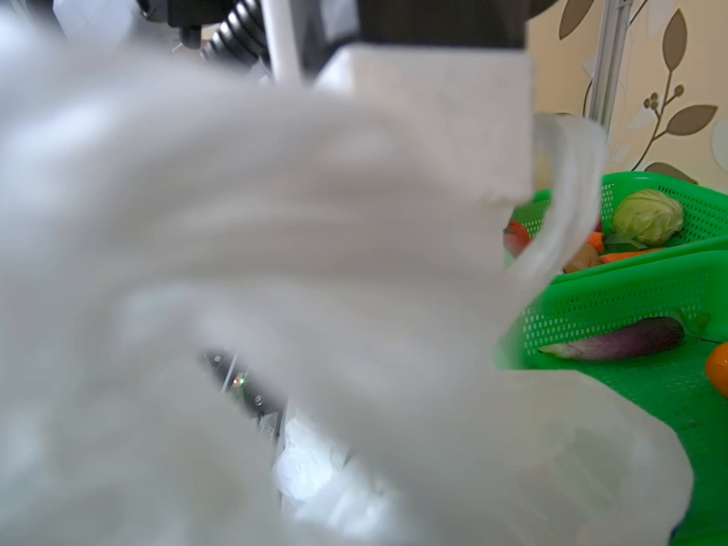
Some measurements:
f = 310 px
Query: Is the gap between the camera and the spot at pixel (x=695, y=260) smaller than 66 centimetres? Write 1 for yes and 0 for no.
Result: 1
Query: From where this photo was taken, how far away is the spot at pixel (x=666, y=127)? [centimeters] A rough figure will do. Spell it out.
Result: Fifty-two centimetres.
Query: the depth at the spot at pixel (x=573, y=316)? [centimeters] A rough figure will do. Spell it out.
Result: Forty centimetres.
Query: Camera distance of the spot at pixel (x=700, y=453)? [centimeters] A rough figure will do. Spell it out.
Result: Twenty-nine centimetres.
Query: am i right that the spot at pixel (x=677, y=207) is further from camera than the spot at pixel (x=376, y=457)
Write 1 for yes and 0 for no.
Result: 1
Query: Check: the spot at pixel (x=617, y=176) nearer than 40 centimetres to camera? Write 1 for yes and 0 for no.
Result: 0
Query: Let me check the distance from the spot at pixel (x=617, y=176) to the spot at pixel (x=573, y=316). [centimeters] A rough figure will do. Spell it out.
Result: Thirty-nine centimetres.
